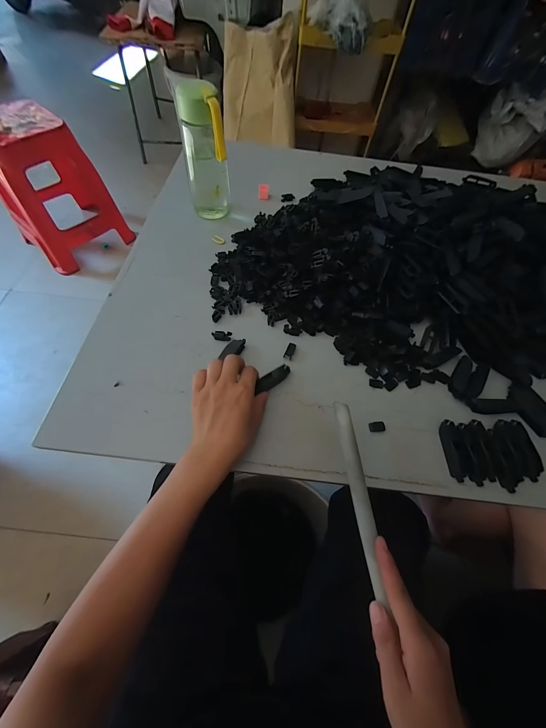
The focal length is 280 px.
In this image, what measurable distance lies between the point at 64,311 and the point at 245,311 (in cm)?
125.3

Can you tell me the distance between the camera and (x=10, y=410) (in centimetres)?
92.4

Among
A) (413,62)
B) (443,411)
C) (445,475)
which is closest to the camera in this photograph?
(445,475)

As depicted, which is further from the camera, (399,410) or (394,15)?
(394,15)

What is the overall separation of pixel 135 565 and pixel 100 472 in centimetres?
81.2

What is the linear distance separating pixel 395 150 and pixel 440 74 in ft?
1.259

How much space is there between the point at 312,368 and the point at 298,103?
140.3 cm

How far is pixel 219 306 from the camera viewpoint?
445 millimetres

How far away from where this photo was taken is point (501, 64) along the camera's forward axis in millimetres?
1168

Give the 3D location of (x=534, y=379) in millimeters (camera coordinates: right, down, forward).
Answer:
(403, 24, 427)

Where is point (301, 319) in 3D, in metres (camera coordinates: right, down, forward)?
(0.046, -0.070, 0.442)

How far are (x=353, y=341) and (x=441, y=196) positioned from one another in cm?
38.8

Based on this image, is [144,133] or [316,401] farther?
[144,133]

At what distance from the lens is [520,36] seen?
1098mm

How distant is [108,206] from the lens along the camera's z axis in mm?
1166

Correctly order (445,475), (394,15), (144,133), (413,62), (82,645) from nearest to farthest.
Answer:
(82,645) → (445,475) → (394,15) → (413,62) → (144,133)

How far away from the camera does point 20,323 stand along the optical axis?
117.0 cm

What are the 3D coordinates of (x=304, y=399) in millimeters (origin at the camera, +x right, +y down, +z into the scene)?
(44, 50, 388)

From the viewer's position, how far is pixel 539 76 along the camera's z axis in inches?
46.04

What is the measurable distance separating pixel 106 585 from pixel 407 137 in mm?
1988

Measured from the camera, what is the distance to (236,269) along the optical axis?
483 mm

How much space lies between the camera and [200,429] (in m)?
0.308

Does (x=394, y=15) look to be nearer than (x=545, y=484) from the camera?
No
